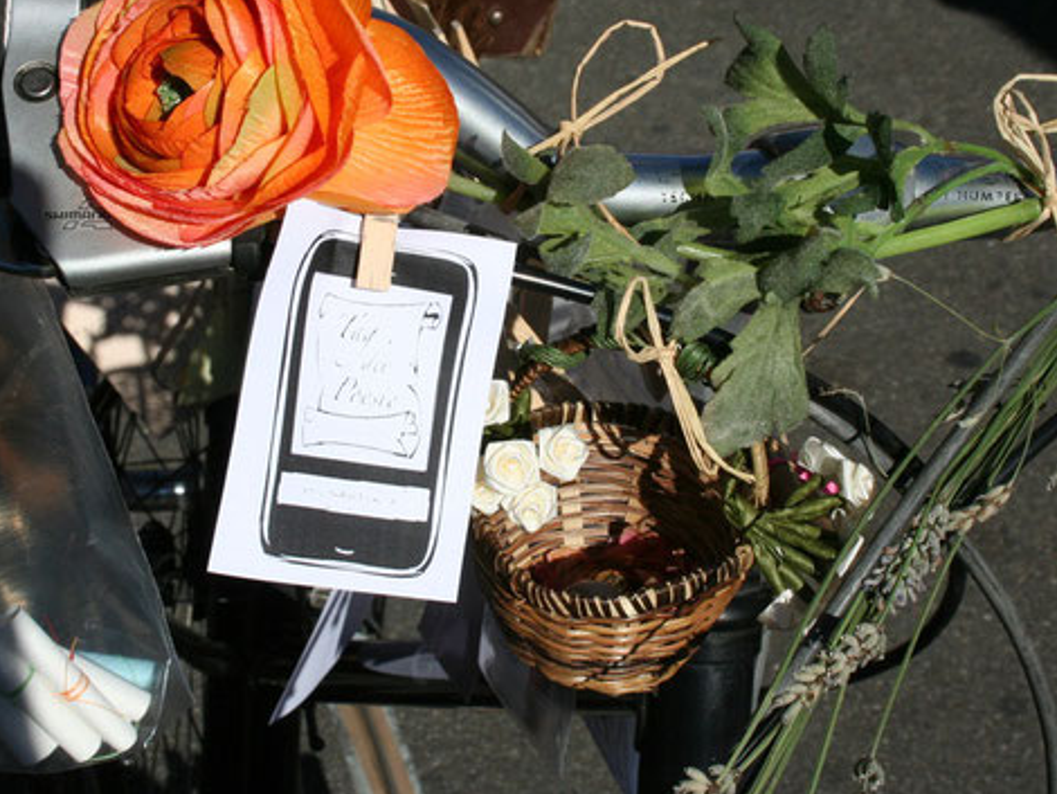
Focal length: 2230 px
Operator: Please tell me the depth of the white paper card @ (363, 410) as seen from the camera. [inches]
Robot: 28.7 inches.
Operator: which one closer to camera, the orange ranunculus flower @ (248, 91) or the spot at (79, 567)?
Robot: The orange ranunculus flower @ (248, 91).
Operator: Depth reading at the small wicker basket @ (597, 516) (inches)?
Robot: 32.5 inches.
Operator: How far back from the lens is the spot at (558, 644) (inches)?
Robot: 29.8 inches.
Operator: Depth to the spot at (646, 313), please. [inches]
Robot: 27.6 inches.
